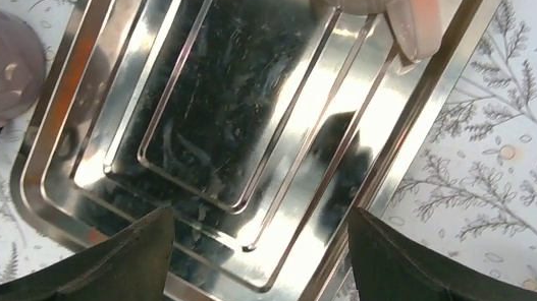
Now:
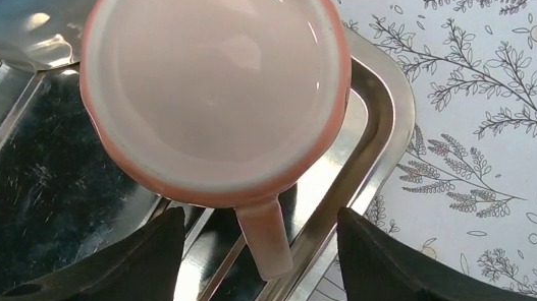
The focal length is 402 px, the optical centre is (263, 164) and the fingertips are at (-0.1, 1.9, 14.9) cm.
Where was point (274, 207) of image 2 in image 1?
out of view
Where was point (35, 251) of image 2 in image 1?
[237, 81]
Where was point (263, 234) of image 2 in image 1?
out of view
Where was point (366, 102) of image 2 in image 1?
out of view
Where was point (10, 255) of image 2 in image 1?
[221, 86]
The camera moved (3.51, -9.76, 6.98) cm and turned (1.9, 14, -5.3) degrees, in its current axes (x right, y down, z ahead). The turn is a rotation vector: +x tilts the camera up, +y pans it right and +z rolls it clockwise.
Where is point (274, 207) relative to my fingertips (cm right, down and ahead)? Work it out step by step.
Same point in image 1: out of view, so can't triangulate
Estimated depth ~ 12.8 cm
Right of the camera = (x - centre x) * depth / focal length = (274 - 263) * 12.8 / 402 = 0.4 cm
Down from the camera = (y - centre y) * depth / focal length = (207 - 164) * 12.8 / 402 = 1.4 cm
From the fingertips = (right, down, depth) - fingertips = (0.4, 1.4, 12.8) - (-0.1, 1.9, 14.9) = (0.5, -0.5, -2.1) cm
Between the fingers? no
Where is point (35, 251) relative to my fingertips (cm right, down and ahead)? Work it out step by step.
Same point in image 1: (237, 81)
Lens distortion: small
With the camera's turn undone = (237, 81) rotated by (-1.9, -14, 5.3) degrees = (143, 85)
Parallax in y = 85 - 251 = -166 px
Pixels from centre = 85 - 164 = -79 px
Depth = (focal length * move down - pixels from centre * move ahead) / parallax = (402 * (-9.76) - (-79) * 6.98) / (-166) = (-3923.52 - (-551.42)) / (-166) = -3372.1 / (-166) = 20.3 cm
Right of the camera ~ -11.7 cm
Down from the camera ~ 4.5 cm
From the fingertips = (right, down, depth) - fingertips = (-11.7, 4.5, 20.3) - (-0.1, 1.9, 14.9) = (-11.6, 2.6, 5.4) cm
Between the fingers? no
